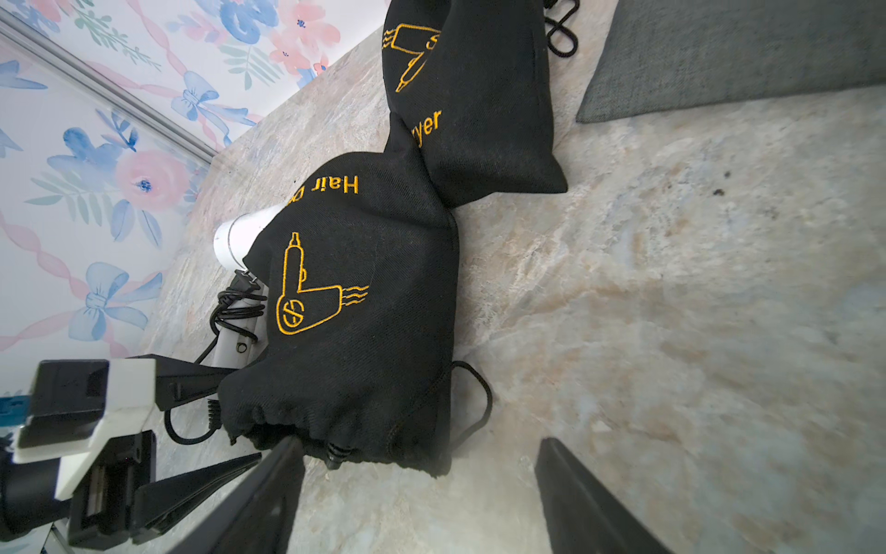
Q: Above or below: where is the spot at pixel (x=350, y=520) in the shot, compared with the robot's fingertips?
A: In the shot, the spot at pixel (x=350, y=520) is below the robot's fingertips.
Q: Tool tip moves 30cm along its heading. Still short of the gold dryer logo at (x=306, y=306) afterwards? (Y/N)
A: N
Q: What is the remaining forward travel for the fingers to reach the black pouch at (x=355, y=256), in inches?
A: 6.0in ahead.
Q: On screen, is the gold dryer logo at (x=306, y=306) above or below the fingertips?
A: In the image, the gold dryer logo at (x=306, y=306) is above the fingertips.
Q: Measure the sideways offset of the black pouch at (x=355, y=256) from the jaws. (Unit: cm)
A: Probably 5.3cm to the left.
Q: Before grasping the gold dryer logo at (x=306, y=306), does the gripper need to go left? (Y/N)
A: Y
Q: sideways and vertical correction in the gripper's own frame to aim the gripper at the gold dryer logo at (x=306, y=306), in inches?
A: The gripper should go 3.5in to the left and 1.4in down.
